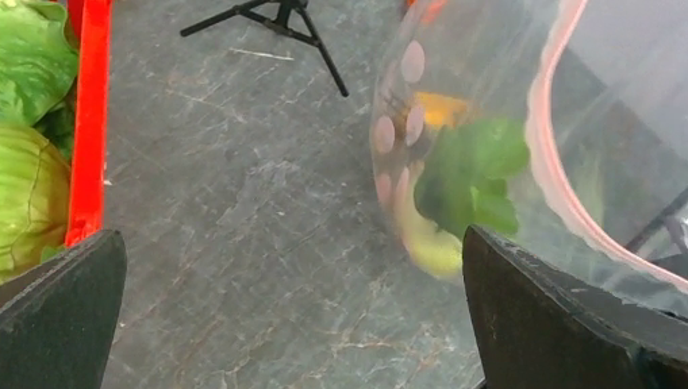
In three-dimensional space, how far apart are the point at (x=492, y=269) and the point at (x=50, y=38), in millimeters?

Estimated: 356 mm.

Please report the distance between the lens and the point at (x=50, y=38). Use millimeters.

I'd estimate 373 mm.

If I drew a straight line from the point at (x=141, y=328) to the point at (x=229, y=4), how long would it be, in millimeters?

approx 369 mm

Could you tell me how far apart the point at (x=19, y=74) and the point at (x=293, y=68) really are, in millimeters?

The distance is about 317 mm.

By how much does the camera's distance to the point at (x=229, y=4) exceed its distance to the point at (x=141, y=328), in millimeters?

178 mm, approximately.

